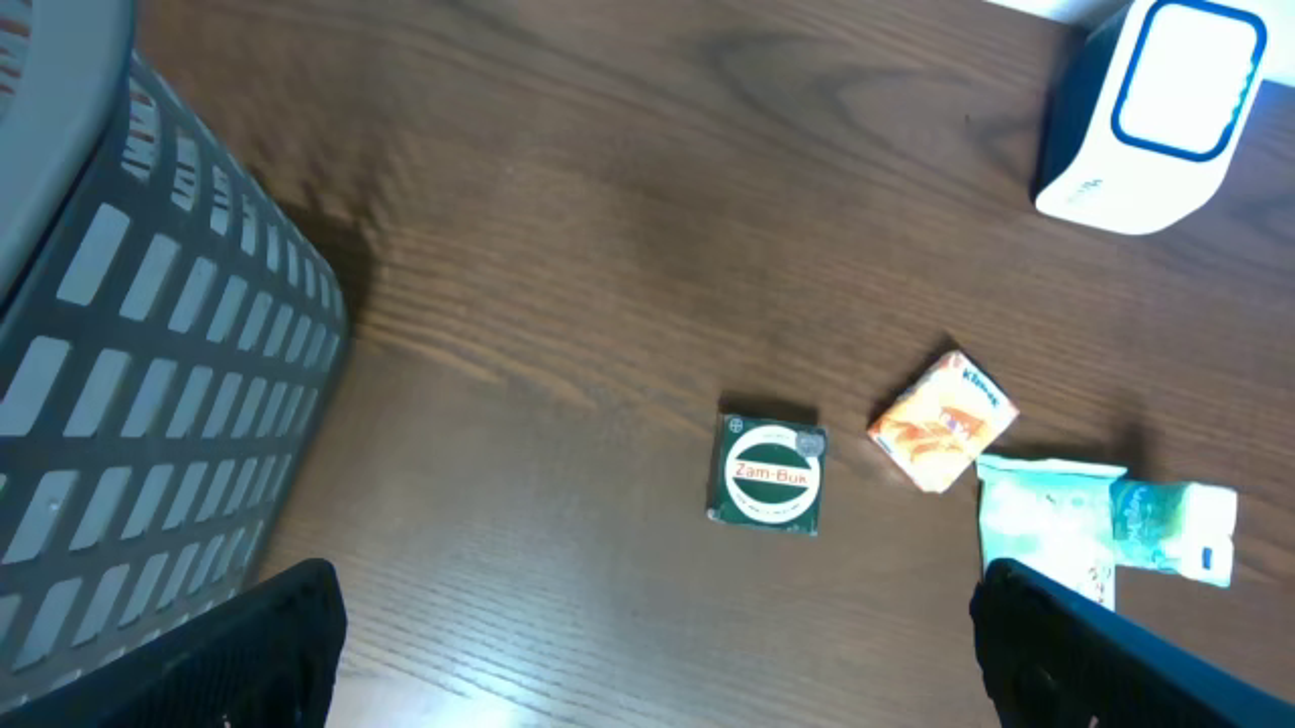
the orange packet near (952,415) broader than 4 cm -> Yes.
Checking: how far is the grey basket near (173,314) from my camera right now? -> 21.1 cm.
